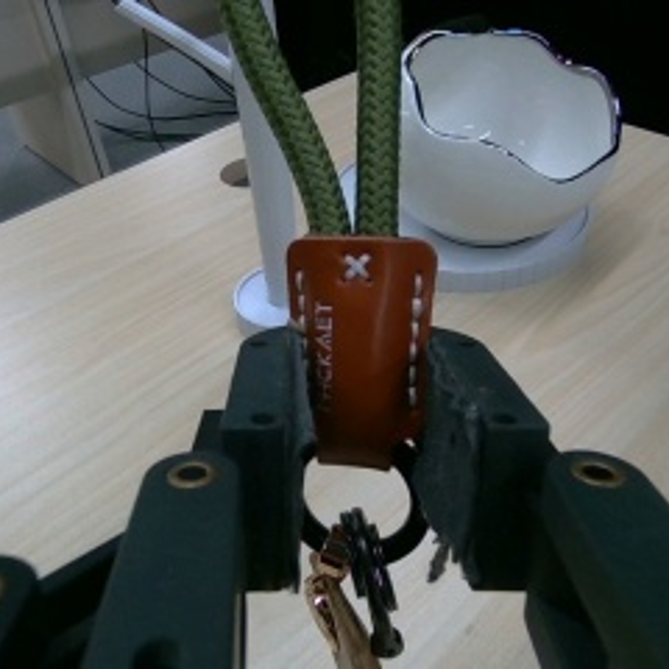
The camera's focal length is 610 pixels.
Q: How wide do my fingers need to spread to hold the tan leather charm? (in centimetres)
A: 1.8 centimeters wide.
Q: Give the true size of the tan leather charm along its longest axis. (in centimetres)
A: Around 3.5 centimeters long.
